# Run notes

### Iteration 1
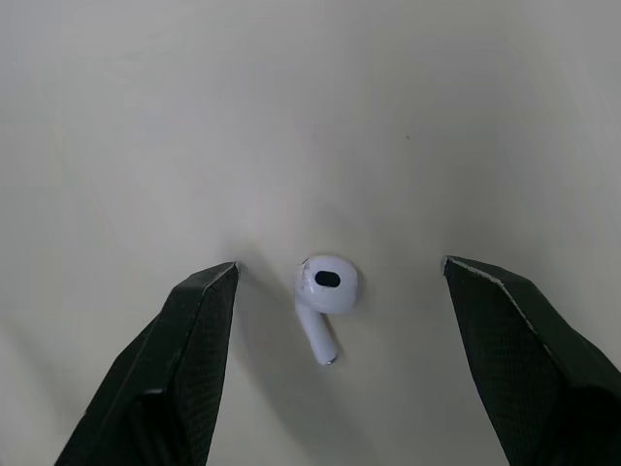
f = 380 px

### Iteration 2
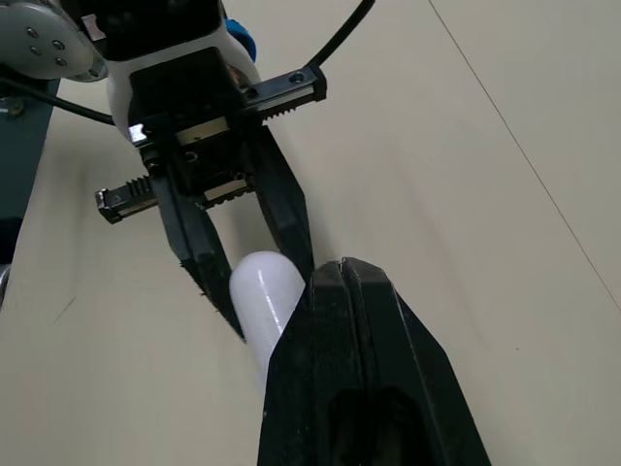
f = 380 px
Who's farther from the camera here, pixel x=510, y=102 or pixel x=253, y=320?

pixel x=510, y=102

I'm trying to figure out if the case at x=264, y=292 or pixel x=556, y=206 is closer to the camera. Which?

case at x=264, y=292

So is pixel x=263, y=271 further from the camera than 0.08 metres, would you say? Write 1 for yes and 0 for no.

1

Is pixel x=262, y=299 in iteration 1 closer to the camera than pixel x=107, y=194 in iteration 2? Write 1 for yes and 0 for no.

1

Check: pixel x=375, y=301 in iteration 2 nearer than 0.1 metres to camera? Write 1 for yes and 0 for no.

1

